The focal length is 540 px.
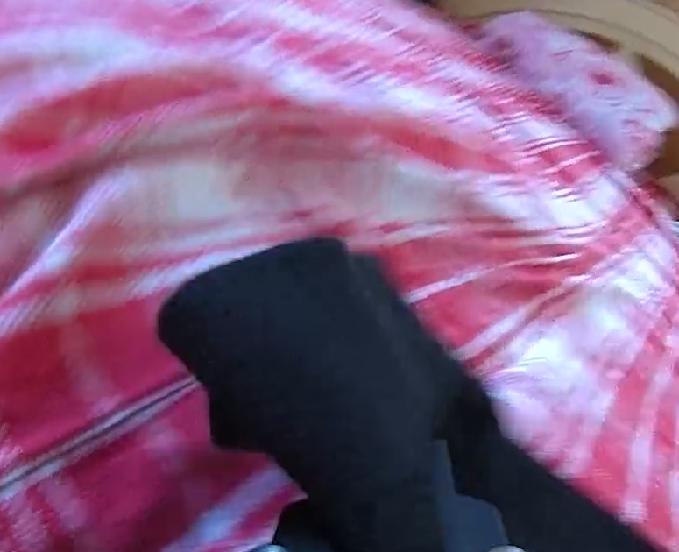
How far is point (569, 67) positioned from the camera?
1.195 metres

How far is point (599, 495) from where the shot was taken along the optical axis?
0.666 feet

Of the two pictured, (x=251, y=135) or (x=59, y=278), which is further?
(x=251, y=135)

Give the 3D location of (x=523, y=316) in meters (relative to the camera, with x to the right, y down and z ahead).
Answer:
(0.115, 0.025, 0.322)

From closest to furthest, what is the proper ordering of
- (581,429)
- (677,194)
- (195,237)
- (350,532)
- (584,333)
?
1. (350,532)
2. (195,237)
3. (581,429)
4. (584,333)
5. (677,194)

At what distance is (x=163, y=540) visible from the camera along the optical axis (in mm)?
119

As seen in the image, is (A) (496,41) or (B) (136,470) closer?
(B) (136,470)

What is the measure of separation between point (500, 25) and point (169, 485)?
4.798ft

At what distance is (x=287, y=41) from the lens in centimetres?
44.7

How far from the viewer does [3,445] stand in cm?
10.7

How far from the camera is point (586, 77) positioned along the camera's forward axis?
3.888ft

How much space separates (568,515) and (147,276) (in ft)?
0.512

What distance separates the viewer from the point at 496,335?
0.287 m

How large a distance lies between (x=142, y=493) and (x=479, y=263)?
10.20 inches

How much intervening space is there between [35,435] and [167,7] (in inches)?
13.46

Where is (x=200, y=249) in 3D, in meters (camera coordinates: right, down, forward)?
(-0.053, -0.011, 0.198)

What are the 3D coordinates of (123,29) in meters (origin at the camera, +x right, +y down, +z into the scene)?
(-0.133, -0.151, 0.282)

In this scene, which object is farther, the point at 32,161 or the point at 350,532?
the point at 32,161

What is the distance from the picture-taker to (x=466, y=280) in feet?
1.017

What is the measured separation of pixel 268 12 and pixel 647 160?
3.968 ft

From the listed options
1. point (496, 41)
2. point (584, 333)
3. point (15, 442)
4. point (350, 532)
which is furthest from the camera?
point (496, 41)

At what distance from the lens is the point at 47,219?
155 millimetres

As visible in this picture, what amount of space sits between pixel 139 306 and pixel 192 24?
27.1 cm
